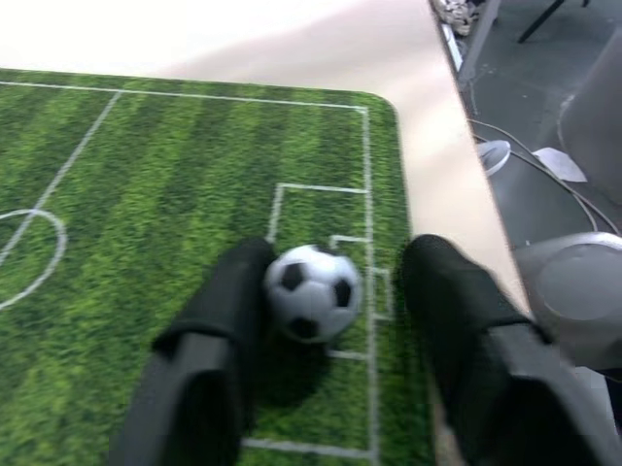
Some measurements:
Question: What is the distance between the camera and the ball at (311, 292) (centimeters)? Tell me briefly.
Answer: The camera is 8.6 cm from the ball at (311, 292).

Question: How far into the scene is the spot at (512, 168), counting from the camera (centimeters)? Tell me briefly.
Answer: Looks like 107.5 cm.

Question: Is the spot at (17, 201) nearer than 30 cm to the camera or not?
Answer: Yes

Question: Which is the more faraway one, the spot at (109, 81) or the spot at (299, 220)? Tell me briefly.
Answer: Probably the spot at (109, 81).

Question: Taking the spot at (422, 428) as the reference, how far behind it is the spot at (304, 59) in depth (centimeters)? Tell me briefly.
Answer: Something like 11.2 cm.

Question: Estimate the real-world distance between the ball at (311, 292) and the spot at (422, 428). Answer in centimeters. Tell me briefly.
Answer: ~3.7 cm

